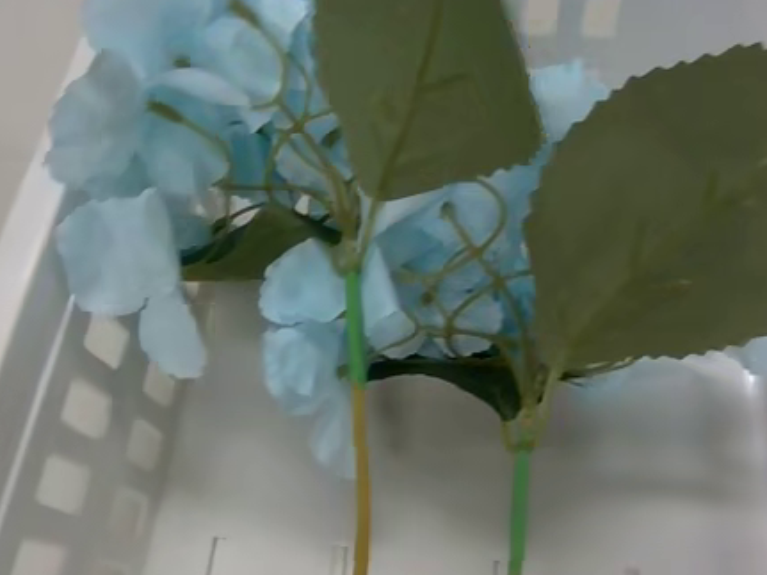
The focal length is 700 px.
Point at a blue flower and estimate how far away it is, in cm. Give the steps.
Location: (113, 255)
Endpoints: (79, 306), (180, 279)
Size in pixels = sqrt((180 - 79)^2 + (306 - 279)^2) = 105 px
Real size: about 3.2 cm
Depth = focal length * real size / size in pixels = 700 * 3.2 / 105 = 21.3 cm
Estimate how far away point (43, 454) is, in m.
0.214
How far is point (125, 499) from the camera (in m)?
0.260
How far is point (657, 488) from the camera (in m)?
0.270
